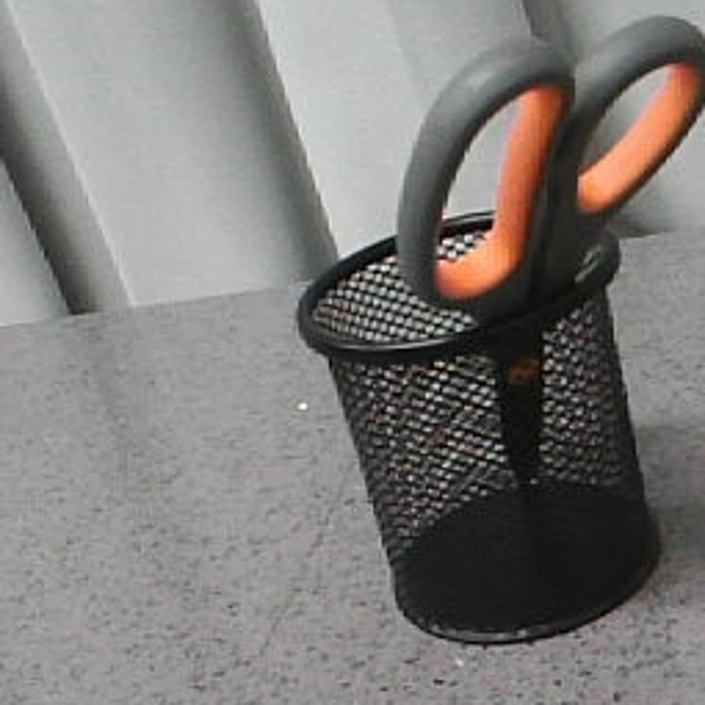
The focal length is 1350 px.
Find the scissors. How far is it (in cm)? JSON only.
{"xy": [557, 200], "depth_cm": 30.3}
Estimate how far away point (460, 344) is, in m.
0.329
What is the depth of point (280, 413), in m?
0.546
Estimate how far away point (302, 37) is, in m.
0.619
